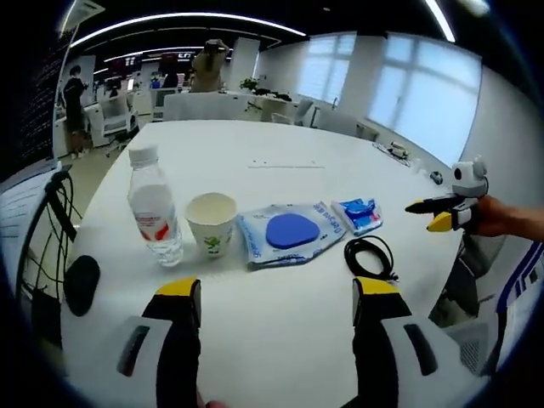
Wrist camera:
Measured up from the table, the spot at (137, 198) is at 12.6 cm.
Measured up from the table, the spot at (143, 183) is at 14.0 cm.
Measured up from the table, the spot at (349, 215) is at 2.2 cm.
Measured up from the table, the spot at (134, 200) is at 12.3 cm.
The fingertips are 12.3 cm off the table.
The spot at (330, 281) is 0.0 cm above the table.
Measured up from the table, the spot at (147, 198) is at 12.5 cm.
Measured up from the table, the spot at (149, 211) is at 11.1 cm.
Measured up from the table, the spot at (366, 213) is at 1.8 cm.
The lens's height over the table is 23.6 cm.
